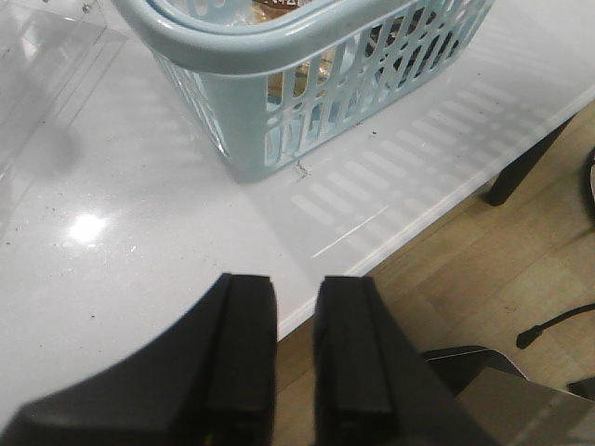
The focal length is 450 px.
- true distance the spot at pixel column 350, row 240 to the basket at column 279, row 45: 19 cm
- how much farther the spot at pixel column 14, row 163 is than the basket at column 279, row 45: 18 cm
- sensor-to-spot at pixel column 188, row 384 distance: 7 cm
- distance from camera to the spot at pixel column 85, row 68: 44 cm
